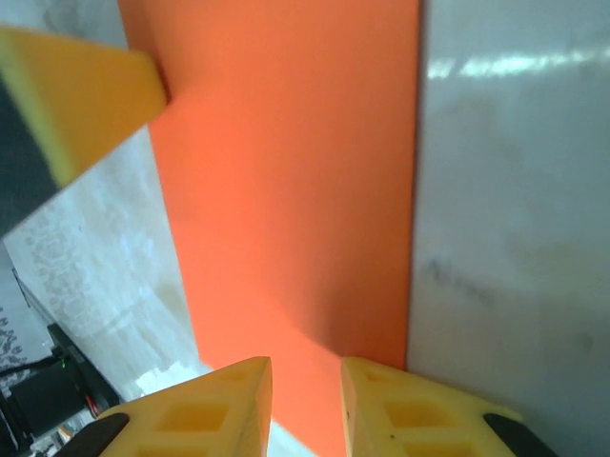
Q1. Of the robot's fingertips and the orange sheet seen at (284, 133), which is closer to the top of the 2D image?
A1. The orange sheet seen at (284, 133) is closer to the top edge than the robot's fingertips.

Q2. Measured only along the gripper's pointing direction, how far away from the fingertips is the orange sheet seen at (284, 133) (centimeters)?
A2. About 1.6cm, forward only.

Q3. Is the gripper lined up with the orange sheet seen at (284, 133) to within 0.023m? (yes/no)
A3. No

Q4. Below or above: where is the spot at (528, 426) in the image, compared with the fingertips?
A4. In the image, the spot at (528, 426) is below the fingertips.

